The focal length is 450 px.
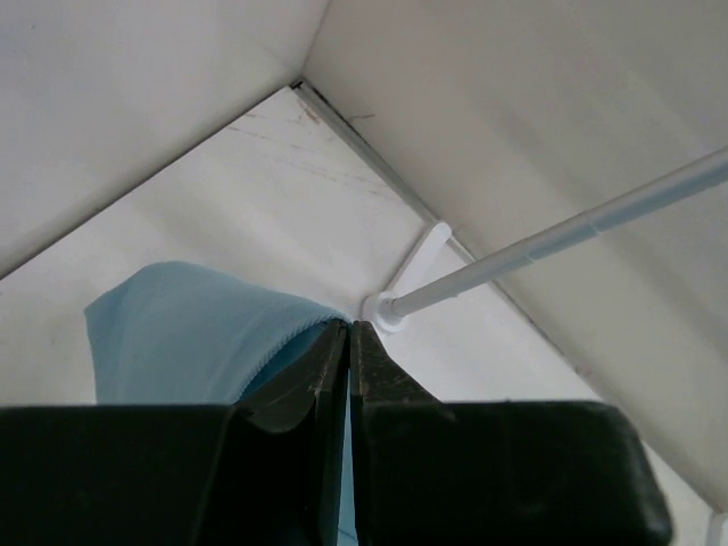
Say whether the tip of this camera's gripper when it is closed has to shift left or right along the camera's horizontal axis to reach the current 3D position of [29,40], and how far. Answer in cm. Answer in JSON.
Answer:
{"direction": "left", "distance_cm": 19.9}

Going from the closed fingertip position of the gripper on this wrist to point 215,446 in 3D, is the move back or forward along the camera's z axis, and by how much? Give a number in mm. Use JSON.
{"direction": "back", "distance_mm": 113}

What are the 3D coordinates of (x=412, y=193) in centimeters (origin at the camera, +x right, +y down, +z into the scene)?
(7.2, -13.6, 70.8)

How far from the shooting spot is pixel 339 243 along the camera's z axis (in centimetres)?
60.7

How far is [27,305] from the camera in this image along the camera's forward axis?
1.365ft

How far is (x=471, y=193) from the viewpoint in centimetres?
65.9

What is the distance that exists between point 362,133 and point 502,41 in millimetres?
257

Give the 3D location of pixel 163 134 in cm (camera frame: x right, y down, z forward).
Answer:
(-22.5, -16.0, 48.8)

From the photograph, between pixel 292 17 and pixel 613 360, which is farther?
pixel 613 360

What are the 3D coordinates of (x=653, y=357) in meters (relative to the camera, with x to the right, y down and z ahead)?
(0.436, 0.119, 0.672)

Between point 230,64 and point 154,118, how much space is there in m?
0.109

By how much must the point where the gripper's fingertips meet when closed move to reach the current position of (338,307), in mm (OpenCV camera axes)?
(-31, 20, 423)

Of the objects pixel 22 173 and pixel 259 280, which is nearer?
pixel 22 173

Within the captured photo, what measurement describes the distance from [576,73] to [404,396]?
1.701 feet

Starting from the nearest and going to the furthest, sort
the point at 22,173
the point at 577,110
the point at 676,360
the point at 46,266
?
the point at 22,173
the point at 46,266
the point at 577,110
the point at 676,360

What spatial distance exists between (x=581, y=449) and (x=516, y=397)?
27.09 inches

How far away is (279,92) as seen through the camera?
25.33 inches

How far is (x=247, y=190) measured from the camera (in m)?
0.567

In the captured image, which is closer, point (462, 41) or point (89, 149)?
point (89, 149)

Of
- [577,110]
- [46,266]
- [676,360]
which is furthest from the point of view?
[676,360]

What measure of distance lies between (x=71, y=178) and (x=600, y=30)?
1.752 ft

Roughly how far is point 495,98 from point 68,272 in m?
0.518

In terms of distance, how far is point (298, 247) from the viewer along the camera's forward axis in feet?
1.886

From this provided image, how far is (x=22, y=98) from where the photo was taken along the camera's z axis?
0.294 meters

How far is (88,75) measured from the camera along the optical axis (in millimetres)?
327

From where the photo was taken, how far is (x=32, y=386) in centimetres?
39.7

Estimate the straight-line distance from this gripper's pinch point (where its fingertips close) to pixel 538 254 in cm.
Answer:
27.9
